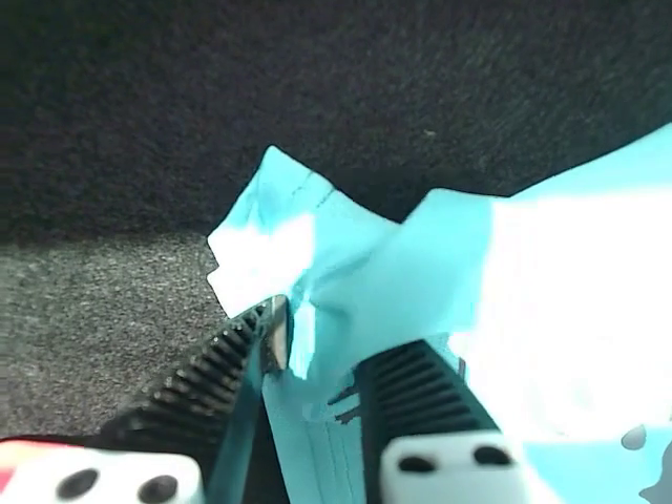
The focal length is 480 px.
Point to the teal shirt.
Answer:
(420, 273)

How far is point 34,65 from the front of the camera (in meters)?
0.114

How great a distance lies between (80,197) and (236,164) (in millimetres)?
42

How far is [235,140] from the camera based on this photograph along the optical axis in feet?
0.403

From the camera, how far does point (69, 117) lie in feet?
0.389

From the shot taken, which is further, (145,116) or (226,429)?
(145,116)

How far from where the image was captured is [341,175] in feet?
0.419

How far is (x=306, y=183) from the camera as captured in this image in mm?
122

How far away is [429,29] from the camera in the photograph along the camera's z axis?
120 mm

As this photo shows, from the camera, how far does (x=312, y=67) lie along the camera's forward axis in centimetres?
12.0

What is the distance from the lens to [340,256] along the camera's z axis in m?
0.121

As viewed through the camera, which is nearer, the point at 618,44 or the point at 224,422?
the point at 224,422

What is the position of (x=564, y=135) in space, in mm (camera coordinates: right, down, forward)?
(64, -29, 129)

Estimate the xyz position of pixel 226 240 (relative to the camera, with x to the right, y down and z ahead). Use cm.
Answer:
(-2.6, -0.1, 12.7)

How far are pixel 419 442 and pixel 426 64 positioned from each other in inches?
3.54

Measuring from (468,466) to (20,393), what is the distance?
0.433 feet

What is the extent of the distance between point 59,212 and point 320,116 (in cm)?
7.3
